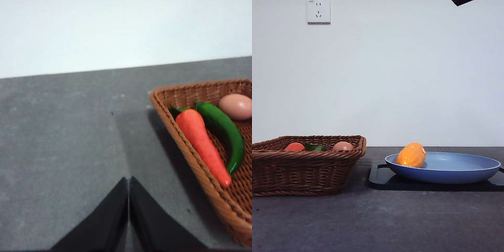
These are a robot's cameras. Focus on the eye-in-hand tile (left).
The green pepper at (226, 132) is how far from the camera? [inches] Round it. 14
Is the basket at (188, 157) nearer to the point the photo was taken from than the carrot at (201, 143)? yes
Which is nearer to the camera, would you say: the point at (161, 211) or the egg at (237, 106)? point at (161, 211)
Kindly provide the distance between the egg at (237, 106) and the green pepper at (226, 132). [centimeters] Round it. 7
